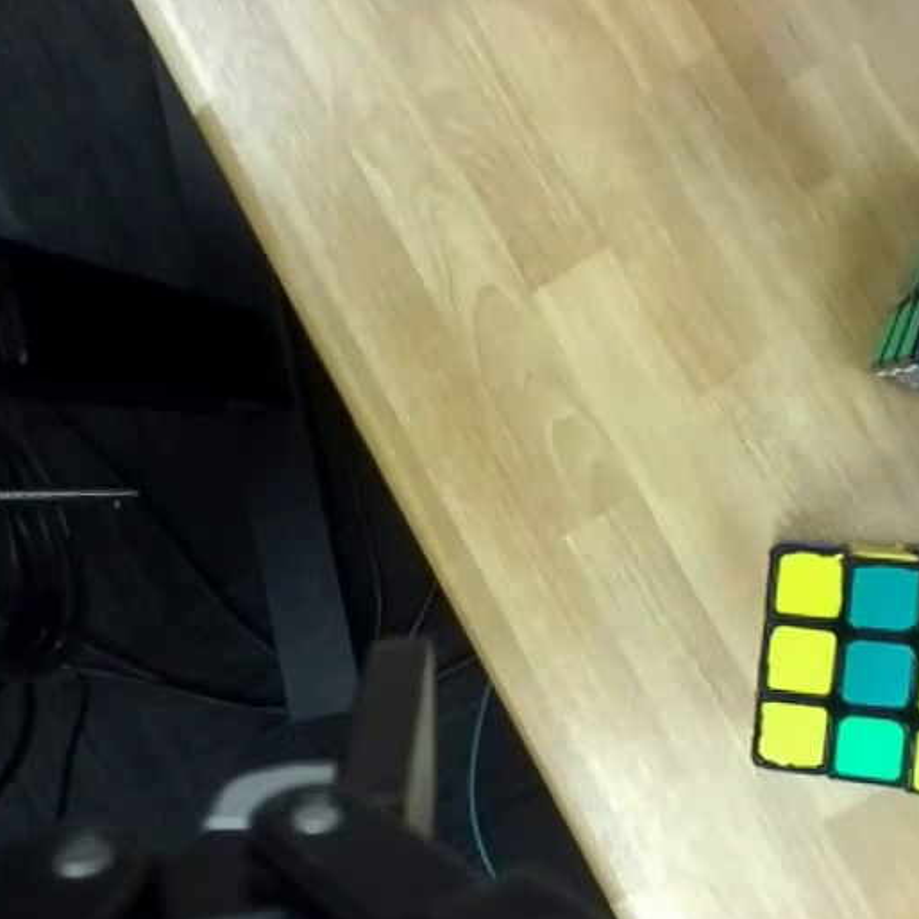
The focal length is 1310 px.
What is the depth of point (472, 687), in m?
1.137
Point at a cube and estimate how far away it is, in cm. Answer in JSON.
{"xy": [882, 639], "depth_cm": 29.8}
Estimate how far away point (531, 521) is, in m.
0.376
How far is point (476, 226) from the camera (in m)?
0.374
